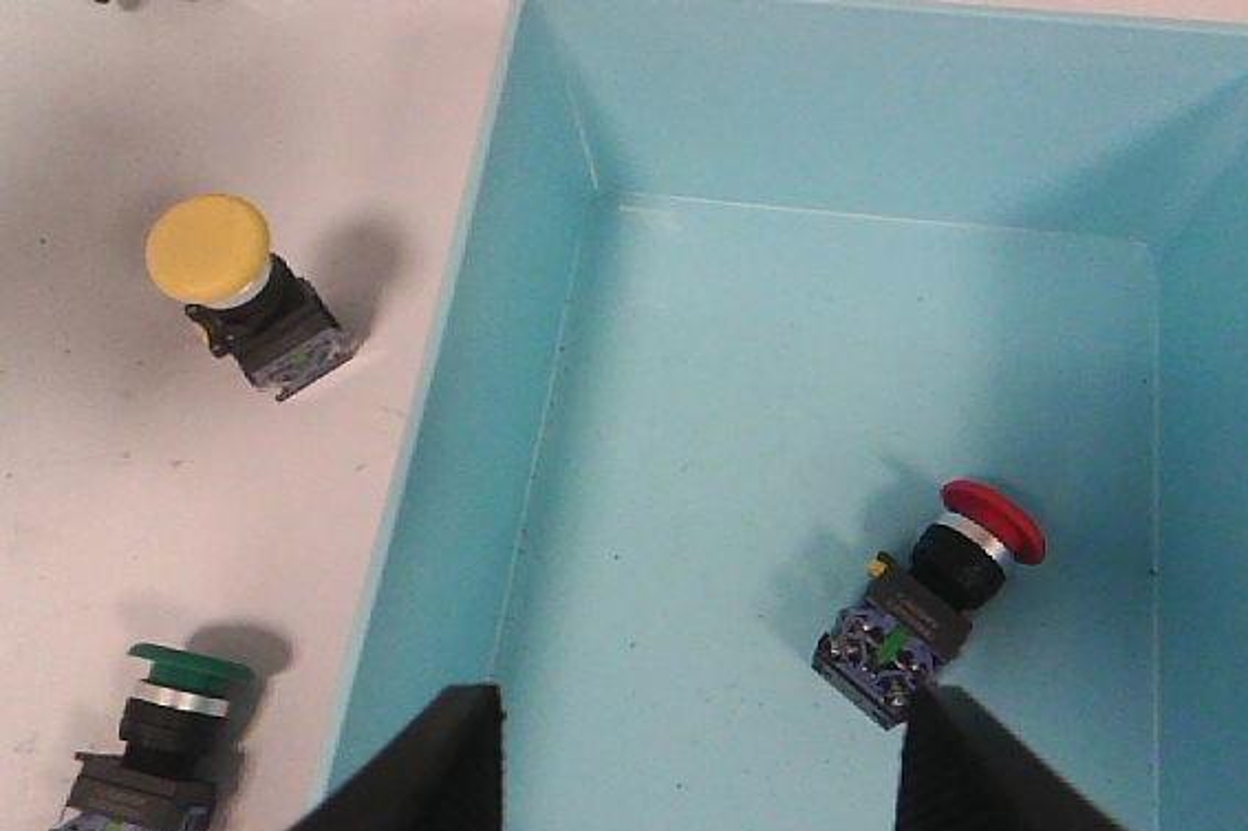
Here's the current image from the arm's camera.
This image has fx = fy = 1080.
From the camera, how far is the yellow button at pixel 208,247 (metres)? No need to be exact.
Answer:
0.34 metres
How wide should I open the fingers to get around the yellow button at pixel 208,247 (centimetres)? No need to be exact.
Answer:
4 centimetres
